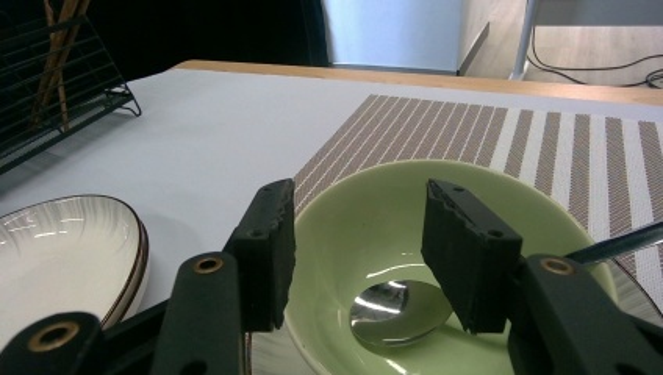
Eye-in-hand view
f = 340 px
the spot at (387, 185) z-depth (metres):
0.18
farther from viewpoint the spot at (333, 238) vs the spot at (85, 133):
spot at (85, 133)
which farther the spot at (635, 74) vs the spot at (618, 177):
spot at (635, 74)
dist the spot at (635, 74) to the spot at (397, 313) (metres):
2.07
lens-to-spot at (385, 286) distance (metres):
0.18
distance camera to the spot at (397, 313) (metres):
0.16
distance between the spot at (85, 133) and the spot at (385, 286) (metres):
0.46
